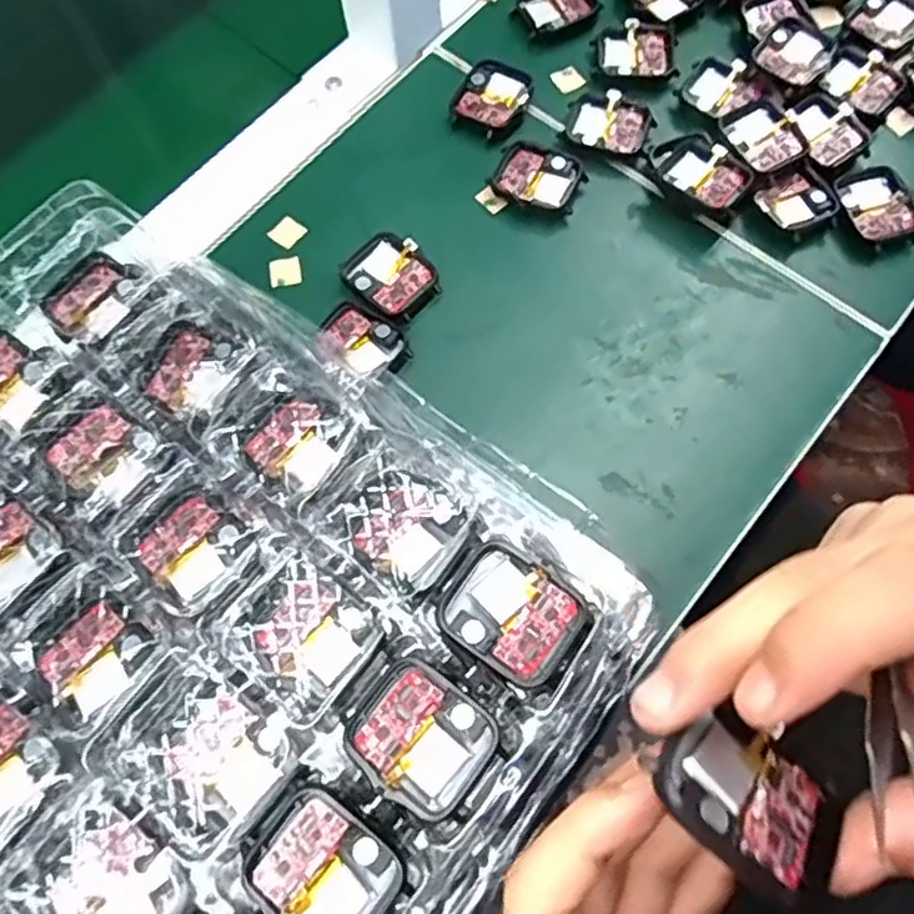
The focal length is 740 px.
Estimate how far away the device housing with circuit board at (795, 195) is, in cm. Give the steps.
Opposite edges: (769, 176), (821, 224)
Real span ≈ 3.7 cm
Apparent span = √((821 − 769)² + (224 − 176)²) = 71 px
Depth = focal length × real span ÷ apparent span = 740 × 3.7 ÷ 71 = 38.6 cm
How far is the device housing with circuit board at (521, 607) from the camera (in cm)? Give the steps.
Opposite edges: (457, 576), (568, 651)
Real span ≈ 4.4 cm
Apparent span = √((568 − 457)² + (651 − 576)²) = 134 px
Depth = focal length × real span ÷ apparent span = 740 × 4.4 ÷ 134 = 24.3 cm
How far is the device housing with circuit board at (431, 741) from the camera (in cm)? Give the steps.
Opposite edges: (368, 700), (474, 784)
Real span ≈ 4.3 cm
Apparent span = √((474 − 368)² + (784 − 700)²) = 135 px
Depth = focal length × real span ÷ apparent span = 740 × 4.3 ÷ 135 = 23.6 cm
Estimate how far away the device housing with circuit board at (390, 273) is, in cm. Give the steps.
Opposite edges: (363, 245), (422, 309)
Real span ≈ 4.4 cm
Apparent span = √((422 − 363)² + (309 − 245)²) = 87 px
Depth = focal length × real span ÷ apparent span = 740 × 4.4 ÷ 87 = 37.4 cm
